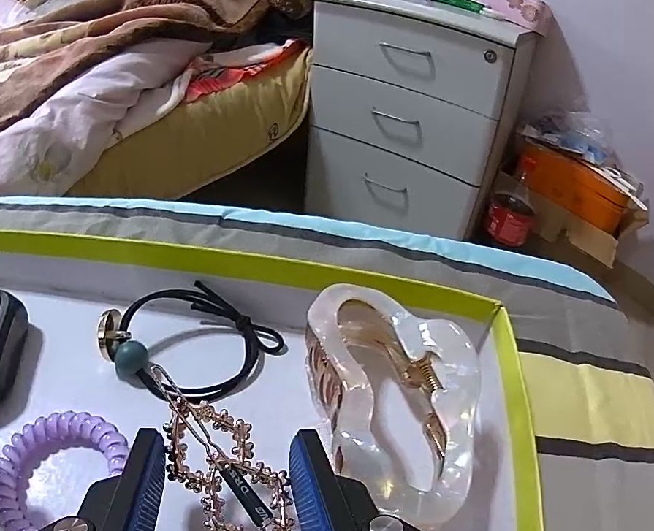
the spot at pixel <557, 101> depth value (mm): 1007
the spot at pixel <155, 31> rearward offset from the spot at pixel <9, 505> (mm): 567
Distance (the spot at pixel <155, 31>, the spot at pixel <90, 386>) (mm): 720
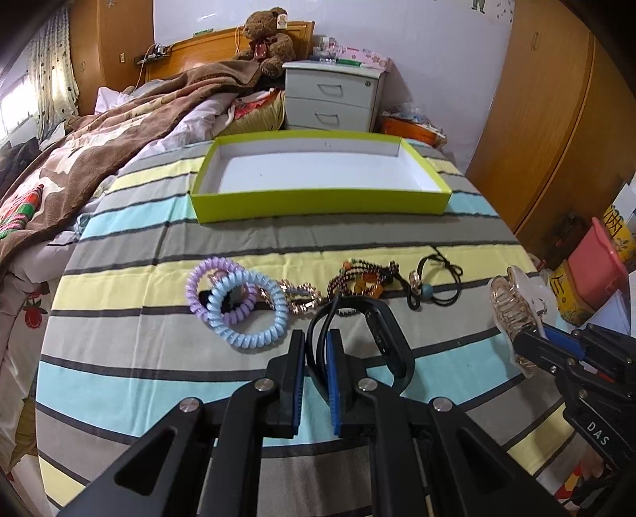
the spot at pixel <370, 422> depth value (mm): 65
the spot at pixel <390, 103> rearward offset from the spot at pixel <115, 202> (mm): 836
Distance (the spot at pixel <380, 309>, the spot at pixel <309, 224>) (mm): 128
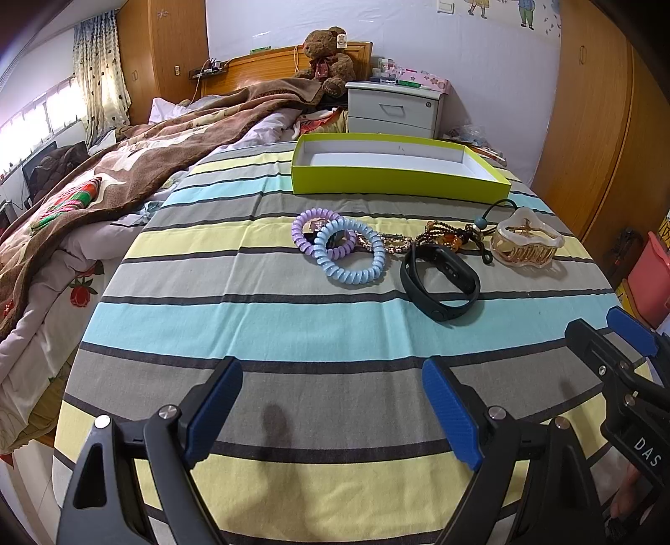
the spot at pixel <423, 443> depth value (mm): 111
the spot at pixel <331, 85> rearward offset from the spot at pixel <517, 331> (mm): 740
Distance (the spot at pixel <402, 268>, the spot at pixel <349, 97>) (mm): 1081
